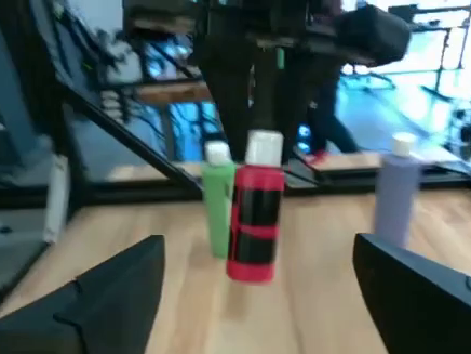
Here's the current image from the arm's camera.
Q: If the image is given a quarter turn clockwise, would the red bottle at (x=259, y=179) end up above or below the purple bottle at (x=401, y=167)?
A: above
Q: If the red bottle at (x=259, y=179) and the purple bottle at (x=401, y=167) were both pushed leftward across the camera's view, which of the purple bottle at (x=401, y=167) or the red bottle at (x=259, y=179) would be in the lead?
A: the red bottle
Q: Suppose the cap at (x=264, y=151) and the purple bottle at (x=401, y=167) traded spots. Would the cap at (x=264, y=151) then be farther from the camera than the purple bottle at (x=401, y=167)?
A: yes
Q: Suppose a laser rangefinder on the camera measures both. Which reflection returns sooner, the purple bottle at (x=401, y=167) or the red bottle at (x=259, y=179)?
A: the red bottle
